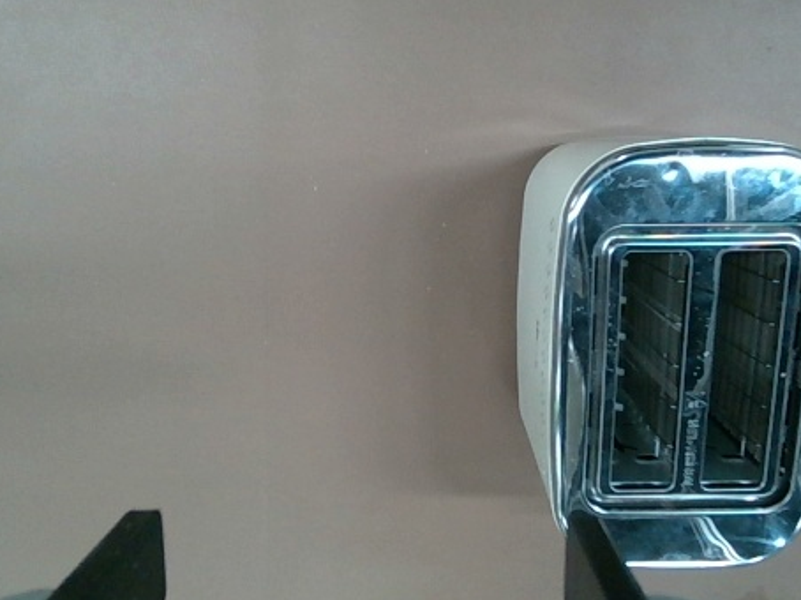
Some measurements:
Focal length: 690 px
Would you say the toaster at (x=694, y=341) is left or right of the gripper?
Right
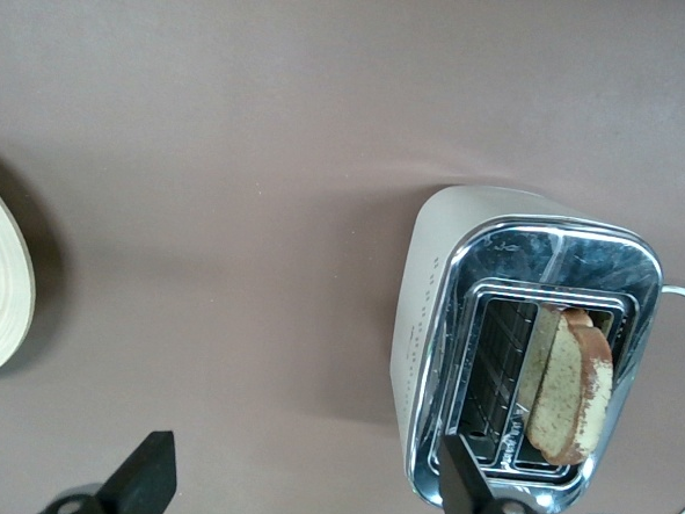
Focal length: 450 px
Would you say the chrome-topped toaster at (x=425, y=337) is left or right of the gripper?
Right
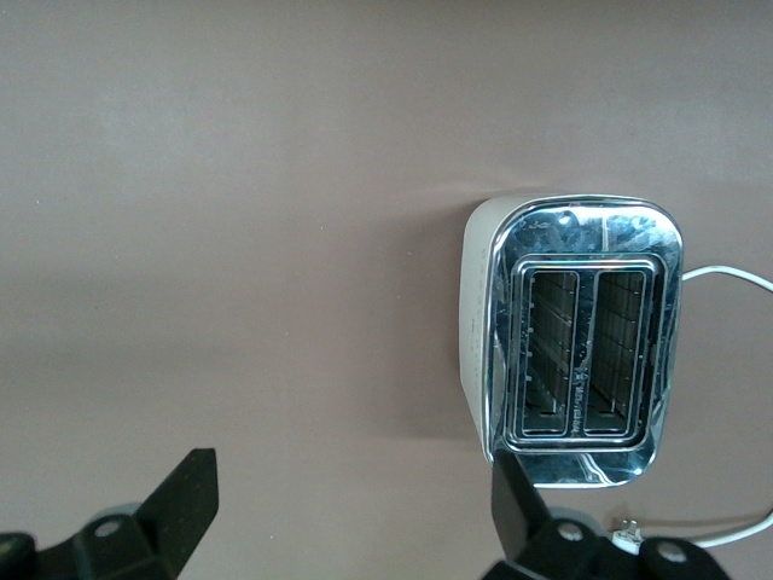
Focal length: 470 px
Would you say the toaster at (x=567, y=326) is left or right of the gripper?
Right
